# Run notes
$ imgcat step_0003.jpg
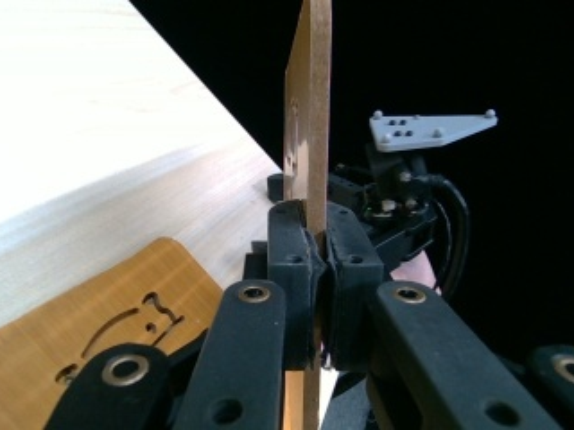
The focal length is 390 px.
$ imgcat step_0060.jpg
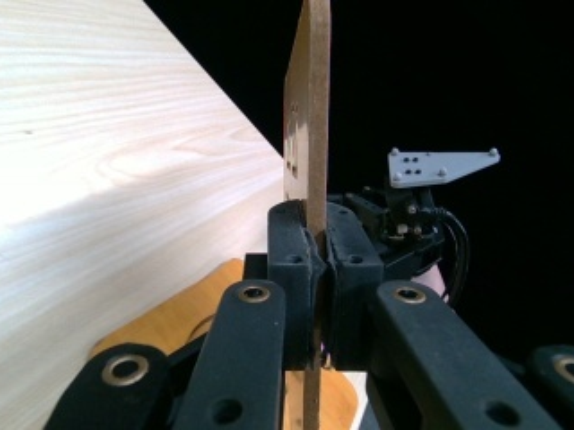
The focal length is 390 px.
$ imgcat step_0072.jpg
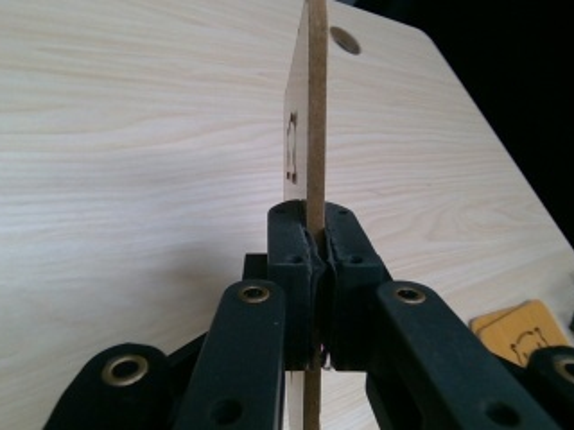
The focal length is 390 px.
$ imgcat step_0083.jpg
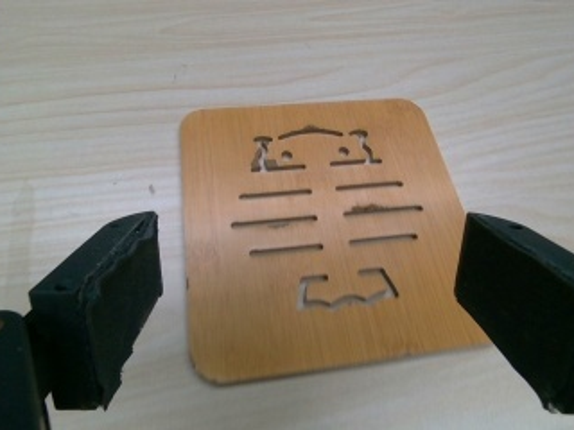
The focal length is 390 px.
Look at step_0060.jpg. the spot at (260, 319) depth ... 6.6 cm
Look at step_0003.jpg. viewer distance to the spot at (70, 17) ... 30.7 cm
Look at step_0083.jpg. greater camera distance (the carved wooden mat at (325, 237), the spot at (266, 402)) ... the carved wooden mat at (325, 237)
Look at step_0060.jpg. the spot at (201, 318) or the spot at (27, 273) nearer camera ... the spot at (27, 273)
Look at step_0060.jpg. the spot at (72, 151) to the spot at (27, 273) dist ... 10.1 cm
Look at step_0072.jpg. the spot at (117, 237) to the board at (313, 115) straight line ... 16.9 cm
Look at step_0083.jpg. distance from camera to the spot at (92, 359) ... 6.6 cm
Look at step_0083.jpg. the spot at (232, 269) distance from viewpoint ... 17.7 cm
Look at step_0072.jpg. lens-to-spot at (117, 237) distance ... 21.7 cm
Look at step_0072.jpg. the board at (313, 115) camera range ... 8.8 cm
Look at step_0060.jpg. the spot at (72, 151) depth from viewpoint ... 26.4 cm
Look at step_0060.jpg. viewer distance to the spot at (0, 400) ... 15.9 cm
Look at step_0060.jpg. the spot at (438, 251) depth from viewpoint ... 31.9 cm
